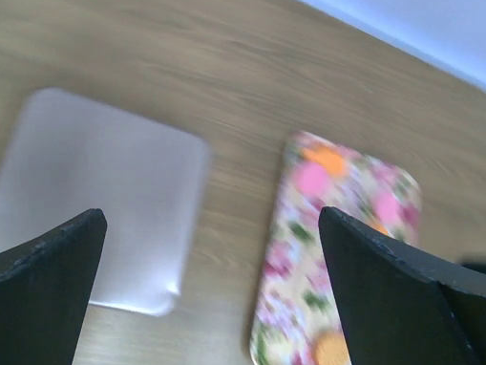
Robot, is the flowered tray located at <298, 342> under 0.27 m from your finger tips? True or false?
false
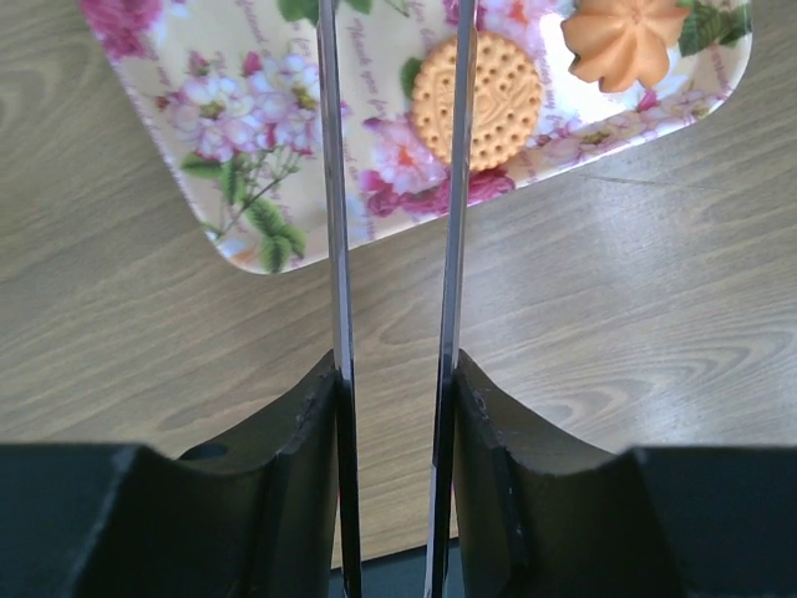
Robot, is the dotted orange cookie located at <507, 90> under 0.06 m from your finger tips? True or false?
false
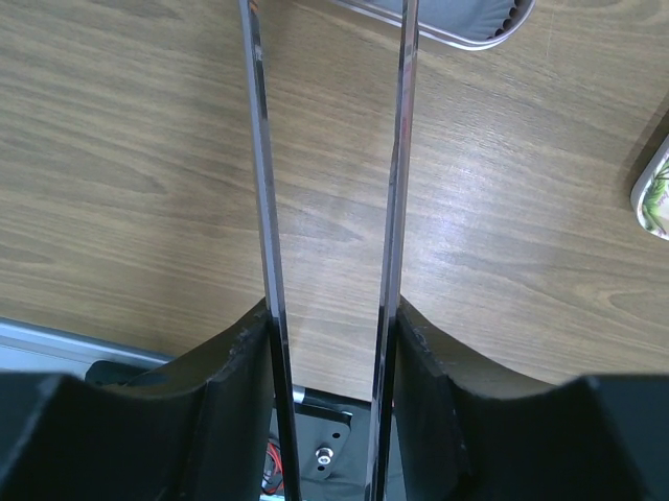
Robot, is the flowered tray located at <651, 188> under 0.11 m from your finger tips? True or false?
false
